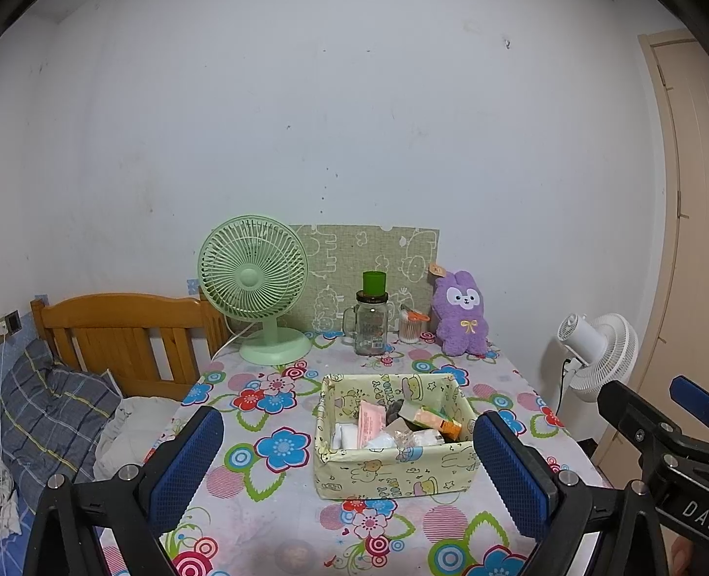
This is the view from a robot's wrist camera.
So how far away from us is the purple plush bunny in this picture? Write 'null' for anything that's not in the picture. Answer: 69.5 cm.
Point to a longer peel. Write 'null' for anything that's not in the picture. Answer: null
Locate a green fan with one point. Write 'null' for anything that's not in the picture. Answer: (x=258, y=287)
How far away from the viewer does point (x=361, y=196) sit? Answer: 73.9 cm.
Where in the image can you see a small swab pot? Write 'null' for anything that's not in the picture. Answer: (x=411, y=326)
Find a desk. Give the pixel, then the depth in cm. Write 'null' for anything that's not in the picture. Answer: (x=256, y=534), 24.7 cm
